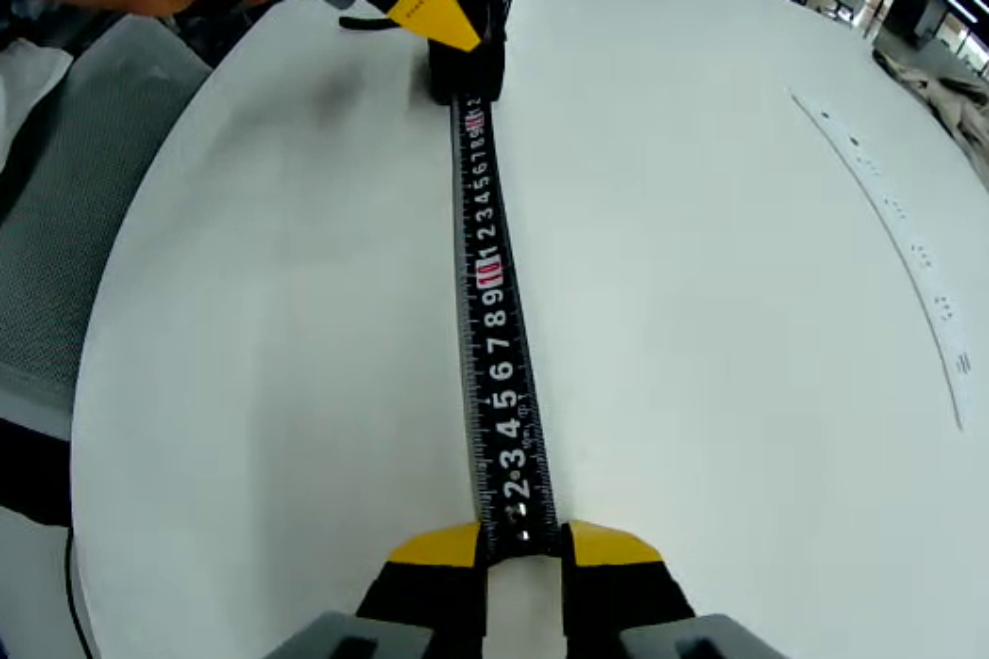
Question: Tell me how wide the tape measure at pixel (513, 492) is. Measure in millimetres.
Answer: 24

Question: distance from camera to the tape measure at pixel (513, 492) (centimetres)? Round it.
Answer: 12

